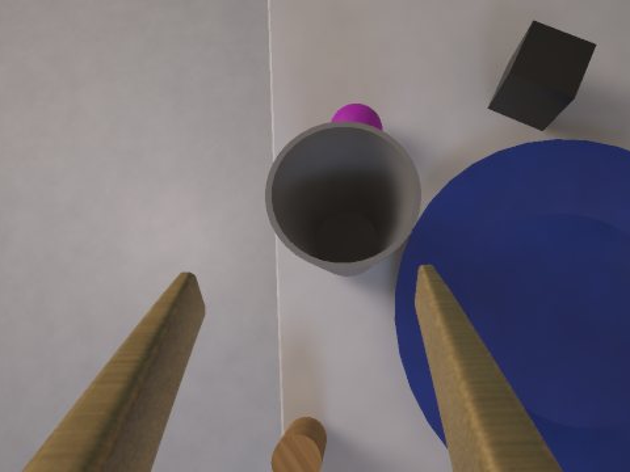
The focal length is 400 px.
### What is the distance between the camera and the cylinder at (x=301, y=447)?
The cylinder at (x=301, y=447) sits about 226 millimeters away.

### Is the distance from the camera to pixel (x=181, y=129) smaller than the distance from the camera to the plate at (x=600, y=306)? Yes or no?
no

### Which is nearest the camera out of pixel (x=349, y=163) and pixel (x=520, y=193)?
I'd say pixel (x=349, y=163).

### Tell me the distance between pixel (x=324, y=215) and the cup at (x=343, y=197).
They're about 24 millimeters apart.

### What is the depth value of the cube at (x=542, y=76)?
Roughly 260 millimeters from the viewpoint.

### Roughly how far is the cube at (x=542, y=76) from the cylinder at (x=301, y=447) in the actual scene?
Around 285 millimeters, point to point.

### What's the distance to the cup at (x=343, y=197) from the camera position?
The cup at (x=343, y=197) sits about 271 millimeters away.

